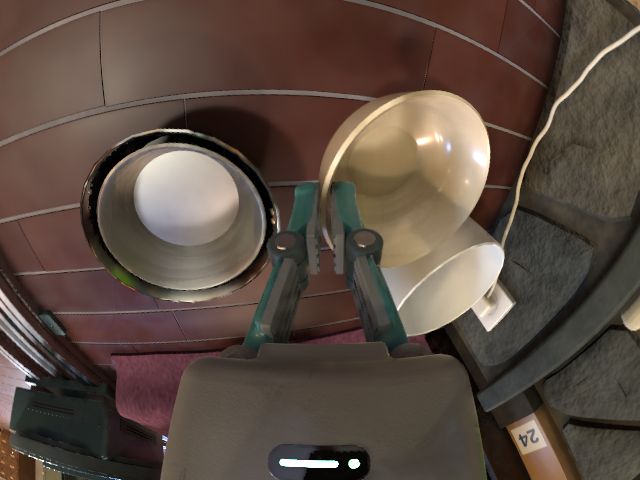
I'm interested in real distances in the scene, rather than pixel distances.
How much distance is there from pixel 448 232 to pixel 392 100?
0.118m

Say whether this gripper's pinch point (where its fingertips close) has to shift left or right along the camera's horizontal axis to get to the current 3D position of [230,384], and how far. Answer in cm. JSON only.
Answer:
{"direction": "left", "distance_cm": 2.3}

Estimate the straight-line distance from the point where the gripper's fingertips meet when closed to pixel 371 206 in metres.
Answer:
0.072

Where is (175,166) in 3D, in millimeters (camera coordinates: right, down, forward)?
(-127, -65, 204)

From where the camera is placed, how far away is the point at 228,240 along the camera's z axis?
261 millimetres

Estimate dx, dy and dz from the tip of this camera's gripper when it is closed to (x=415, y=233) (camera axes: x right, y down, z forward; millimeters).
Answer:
(71, 7, 62)

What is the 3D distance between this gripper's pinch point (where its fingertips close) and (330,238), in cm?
1.7

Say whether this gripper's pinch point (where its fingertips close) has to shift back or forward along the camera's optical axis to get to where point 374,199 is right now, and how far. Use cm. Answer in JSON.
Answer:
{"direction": "forward", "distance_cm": 6.1}

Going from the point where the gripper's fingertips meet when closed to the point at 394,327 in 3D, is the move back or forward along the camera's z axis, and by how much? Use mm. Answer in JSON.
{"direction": "back", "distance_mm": 57}

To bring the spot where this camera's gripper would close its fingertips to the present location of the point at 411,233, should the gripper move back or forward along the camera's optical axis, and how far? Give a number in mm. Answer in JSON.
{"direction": "forward", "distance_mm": 63}

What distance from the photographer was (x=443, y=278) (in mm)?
410

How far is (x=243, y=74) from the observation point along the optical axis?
0.596 feet

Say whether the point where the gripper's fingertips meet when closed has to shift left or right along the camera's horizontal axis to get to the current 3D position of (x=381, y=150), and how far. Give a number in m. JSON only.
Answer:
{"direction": "right", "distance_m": 0.039}

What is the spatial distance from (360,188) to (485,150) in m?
0.093

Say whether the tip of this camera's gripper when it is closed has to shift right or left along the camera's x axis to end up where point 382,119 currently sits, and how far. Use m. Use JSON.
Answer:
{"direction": "right", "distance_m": 0.036}

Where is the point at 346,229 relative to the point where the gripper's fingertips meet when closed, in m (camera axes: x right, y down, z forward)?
(0.008, 0.008, -0.024)

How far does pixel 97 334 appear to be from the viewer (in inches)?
12.71

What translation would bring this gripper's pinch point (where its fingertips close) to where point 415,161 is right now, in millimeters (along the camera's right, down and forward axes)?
(69, -47, 50)

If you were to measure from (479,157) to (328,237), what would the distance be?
0.384ft

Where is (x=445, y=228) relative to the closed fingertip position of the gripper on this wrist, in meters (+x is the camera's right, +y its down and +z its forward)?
(0.093, 0.004, 0.052)
